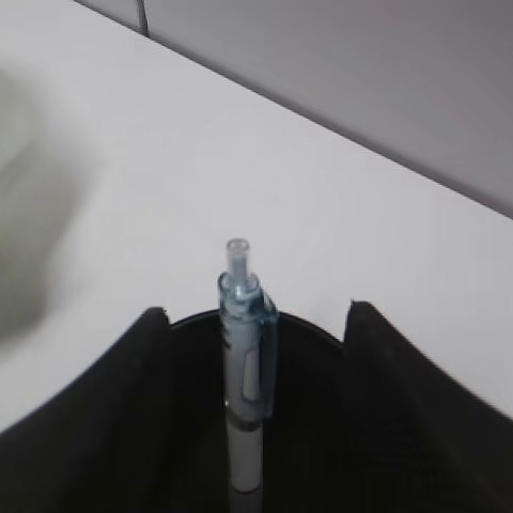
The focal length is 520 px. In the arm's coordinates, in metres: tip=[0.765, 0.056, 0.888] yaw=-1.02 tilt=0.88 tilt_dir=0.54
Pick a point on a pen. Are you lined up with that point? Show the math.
Pen: at (244, 397)
Where the gripper would land if lowered vertically: (260, 363)
Offset right in the picture ~ -0.004 m
Offset up in the picture ~ -0.007 m
Picture right, in the arm's axes = (cos(yaw), sin(yaw)) = (cos(-1.02), sin(-1.02)) = (0.523, -0.852)
Picture up, in the arm's axes = (-sin(yaw), cos(yaw)) = (0.852, 0.523)
Move = offset right * picture right + offset up * picture up = -0.004 * (0.523, -0.852) + (-0.007) * (0.852, 0.523) = (-0.008, 0.000) m
Goal = tip + move = (0.765, 0.056) + (-0.008, 0.000) = (0.757, 0.056) m
Distance to move = sqrt((-0.008)**2 + 0.000**2) = 0.008 m
Lined up (within 0.02 m)? 0.008 < 0.02, so yes
